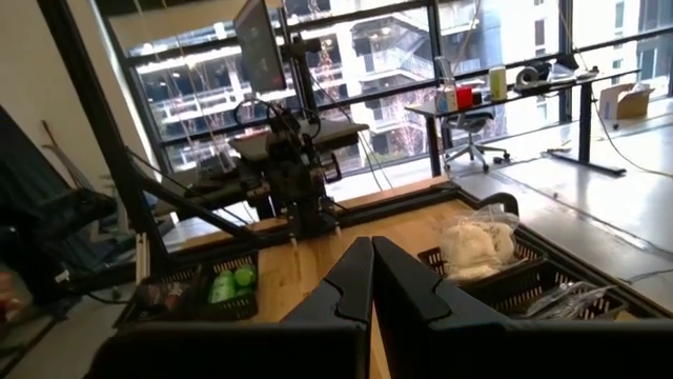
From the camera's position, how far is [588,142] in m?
2.980

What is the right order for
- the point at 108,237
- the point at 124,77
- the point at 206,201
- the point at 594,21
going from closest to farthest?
the point at 206,201, the point at 108,237, the point at 124,77, the point at 594,21

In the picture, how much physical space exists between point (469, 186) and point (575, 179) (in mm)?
829

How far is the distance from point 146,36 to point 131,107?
0.721m

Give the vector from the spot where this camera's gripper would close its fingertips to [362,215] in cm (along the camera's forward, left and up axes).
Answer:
(73.0, -3.6, -4.3)

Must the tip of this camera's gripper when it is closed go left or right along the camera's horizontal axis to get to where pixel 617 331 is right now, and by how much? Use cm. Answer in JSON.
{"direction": "right", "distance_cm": 1.8}

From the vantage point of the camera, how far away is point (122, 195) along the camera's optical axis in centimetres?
71.1

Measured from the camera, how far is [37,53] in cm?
276.9

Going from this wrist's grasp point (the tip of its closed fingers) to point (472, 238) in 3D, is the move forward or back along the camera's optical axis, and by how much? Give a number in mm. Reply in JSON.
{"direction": "forward", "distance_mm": 412}

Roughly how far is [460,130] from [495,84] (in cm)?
121.6

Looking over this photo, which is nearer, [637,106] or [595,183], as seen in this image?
[595,183]

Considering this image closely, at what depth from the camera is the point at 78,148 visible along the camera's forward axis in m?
2.978

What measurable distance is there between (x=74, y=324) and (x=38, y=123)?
177.9cm

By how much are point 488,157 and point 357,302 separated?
3.903 m

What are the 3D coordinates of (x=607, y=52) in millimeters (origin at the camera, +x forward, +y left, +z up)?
(3801, -2974, 1556)

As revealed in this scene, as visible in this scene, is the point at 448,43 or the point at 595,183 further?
the point at 448,43

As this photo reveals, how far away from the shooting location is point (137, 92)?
3437mm

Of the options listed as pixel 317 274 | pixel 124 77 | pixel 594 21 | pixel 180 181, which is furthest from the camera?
pixel 594 21

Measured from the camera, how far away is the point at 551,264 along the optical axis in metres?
0.463

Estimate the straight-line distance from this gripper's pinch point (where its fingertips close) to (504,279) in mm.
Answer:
412

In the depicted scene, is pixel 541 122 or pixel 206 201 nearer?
pixel 206 201

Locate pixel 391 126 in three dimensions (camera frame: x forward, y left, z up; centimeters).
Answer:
(373.3, -52.8, 69.2)

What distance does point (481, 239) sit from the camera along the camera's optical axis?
1.706 feet

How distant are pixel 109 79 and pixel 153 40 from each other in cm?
57.0

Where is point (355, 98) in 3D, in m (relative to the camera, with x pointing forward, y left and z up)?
(3.650, -0.134, 0.981)

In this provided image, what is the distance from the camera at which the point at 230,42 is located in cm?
344.9

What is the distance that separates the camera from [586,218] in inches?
87.34
